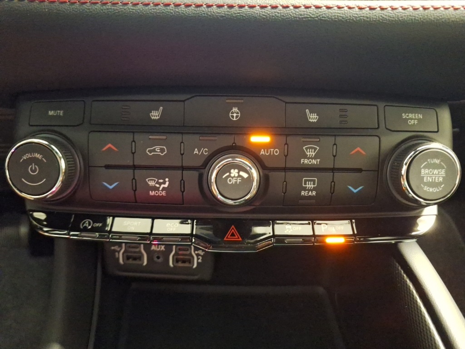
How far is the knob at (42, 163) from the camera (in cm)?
20.9
